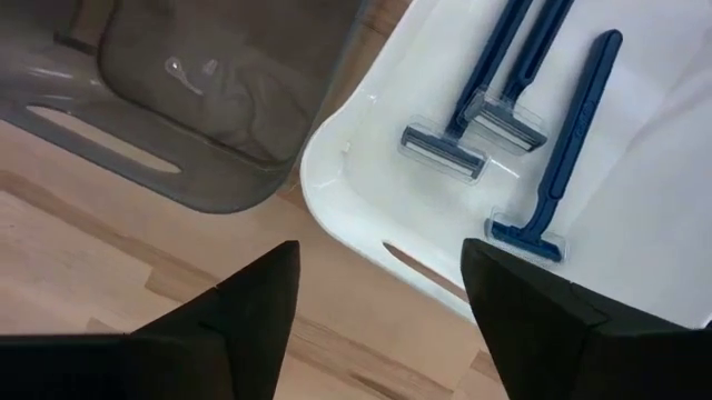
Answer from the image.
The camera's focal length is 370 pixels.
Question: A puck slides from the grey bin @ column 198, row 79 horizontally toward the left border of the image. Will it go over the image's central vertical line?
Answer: no

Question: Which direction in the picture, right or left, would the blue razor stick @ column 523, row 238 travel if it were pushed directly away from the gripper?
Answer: right

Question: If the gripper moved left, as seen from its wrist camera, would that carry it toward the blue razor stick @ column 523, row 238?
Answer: no

